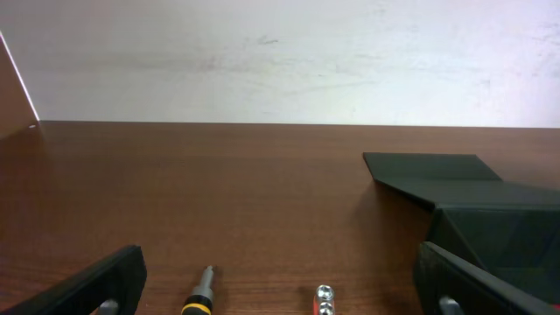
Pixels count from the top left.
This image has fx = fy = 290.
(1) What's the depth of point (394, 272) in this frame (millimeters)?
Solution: 302mm
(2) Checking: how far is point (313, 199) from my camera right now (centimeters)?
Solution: 41cm
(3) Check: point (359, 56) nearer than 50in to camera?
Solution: Yep
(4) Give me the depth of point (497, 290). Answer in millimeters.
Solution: 62mm
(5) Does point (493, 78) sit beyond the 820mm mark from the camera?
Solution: Nope
